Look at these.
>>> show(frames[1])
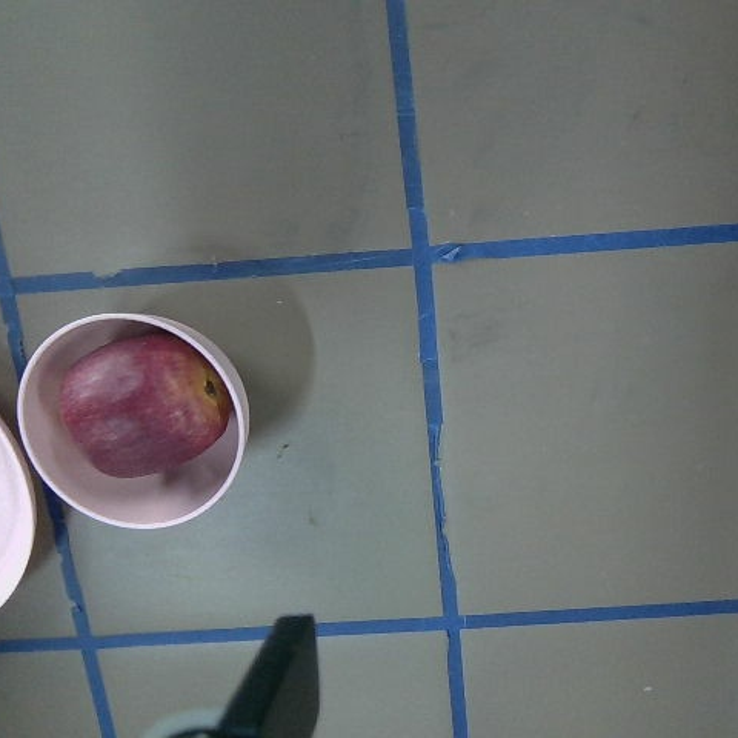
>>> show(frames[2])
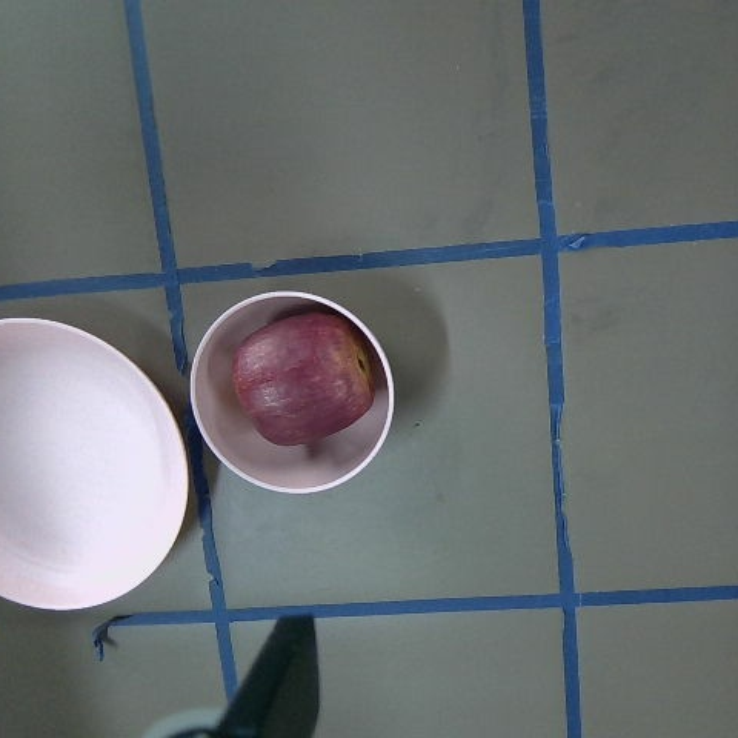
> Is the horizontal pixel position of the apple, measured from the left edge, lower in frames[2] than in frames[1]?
no
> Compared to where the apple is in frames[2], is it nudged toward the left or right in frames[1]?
left
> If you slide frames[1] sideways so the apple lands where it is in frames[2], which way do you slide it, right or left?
right
